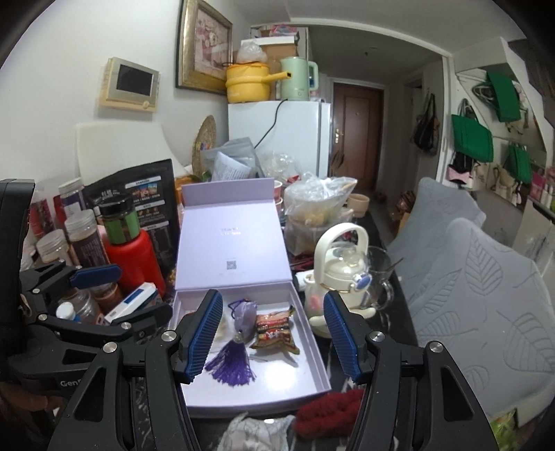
Pick the farther one: pixel (219, 121) or pixel (276, 328). pixel (219, 121)
Pick the farther one: pixel (296, 281) or pixel (317, 287). pixel (296, 281)
Pick the farther one: pixel (411, 108) or pixel (379, 193). pixel (379, 193)
What is the true 3D distance from pixel (317, 287) to pixel (276, 328)? Answer in centimetres. Round it. Digits only. 9
How far does pixel (335, 297) lie from the point of view of this shot? Answer in centimetres. Round it. Digits only. 11
